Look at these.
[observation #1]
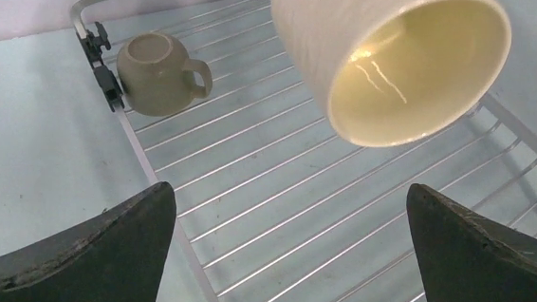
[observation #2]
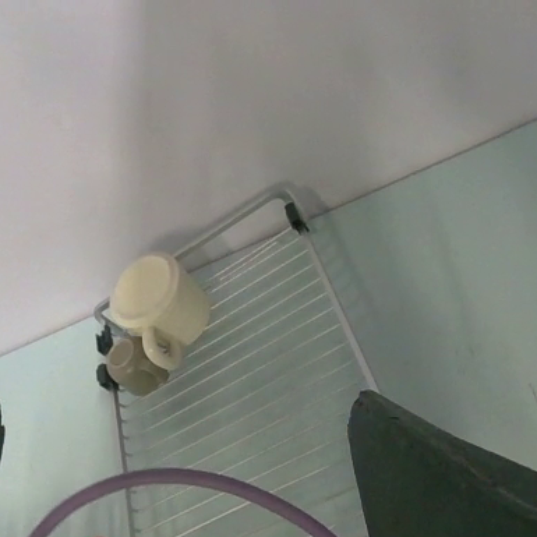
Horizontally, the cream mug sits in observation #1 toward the right.
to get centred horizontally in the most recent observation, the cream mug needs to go right.
